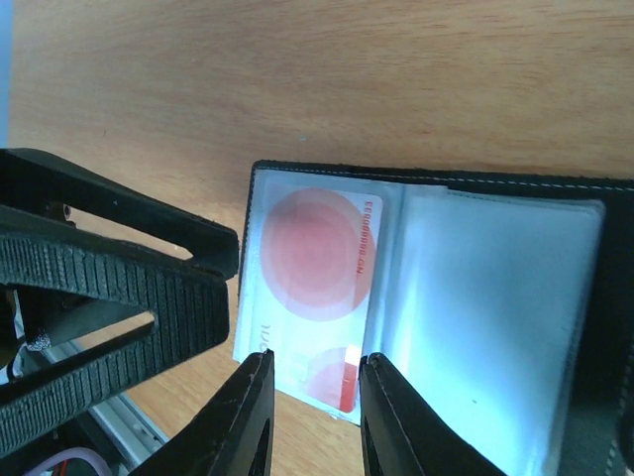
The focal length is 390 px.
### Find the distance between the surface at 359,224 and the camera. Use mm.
145 mm.

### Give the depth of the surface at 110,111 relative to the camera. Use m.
0.290 m.

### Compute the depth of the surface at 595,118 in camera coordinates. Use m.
0.108 m.

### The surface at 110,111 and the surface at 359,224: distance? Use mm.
240 mm.

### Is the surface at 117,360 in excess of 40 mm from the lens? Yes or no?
Yes.

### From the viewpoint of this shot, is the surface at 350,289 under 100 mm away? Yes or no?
No.

